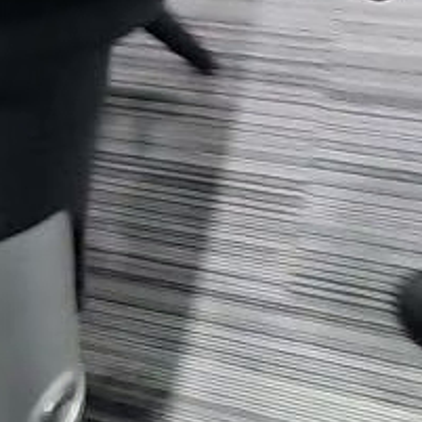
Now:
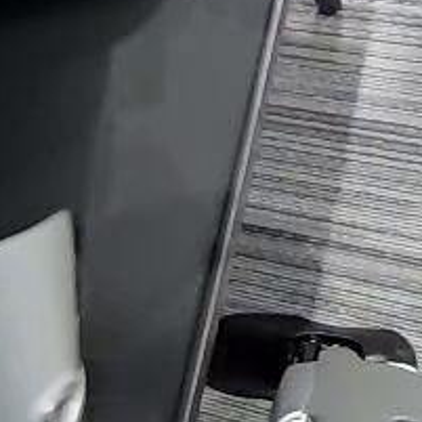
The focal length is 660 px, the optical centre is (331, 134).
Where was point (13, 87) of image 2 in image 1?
on the gripper
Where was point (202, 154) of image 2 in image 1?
out of view
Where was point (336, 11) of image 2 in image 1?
[208, 69]
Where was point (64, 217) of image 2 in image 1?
on the gripper
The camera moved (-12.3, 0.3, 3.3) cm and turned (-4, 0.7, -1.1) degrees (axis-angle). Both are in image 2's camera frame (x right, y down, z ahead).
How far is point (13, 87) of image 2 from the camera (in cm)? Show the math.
Match in image 1: it moves with the camera, so can't triangulate
Depth by eye ≈ 6.6 cm
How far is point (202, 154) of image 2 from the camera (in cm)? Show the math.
Match in image 1: out of view, so can't triangulate
Depth by eye ≈ 31.1 cm
